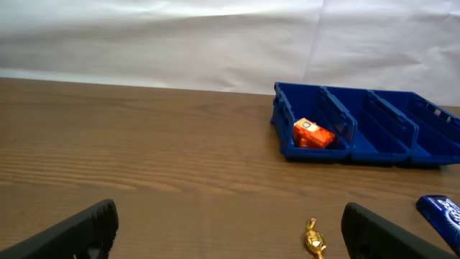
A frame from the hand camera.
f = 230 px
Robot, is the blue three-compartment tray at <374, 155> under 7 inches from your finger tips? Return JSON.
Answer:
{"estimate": false}
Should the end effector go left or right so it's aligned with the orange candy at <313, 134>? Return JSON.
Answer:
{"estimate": "right"}
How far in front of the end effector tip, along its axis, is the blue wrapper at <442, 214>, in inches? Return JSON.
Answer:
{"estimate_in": 6.2}
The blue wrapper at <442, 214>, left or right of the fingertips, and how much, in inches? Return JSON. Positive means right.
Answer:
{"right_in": 10.3}
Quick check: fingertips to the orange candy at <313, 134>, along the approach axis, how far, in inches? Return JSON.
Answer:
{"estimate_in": 10.9}
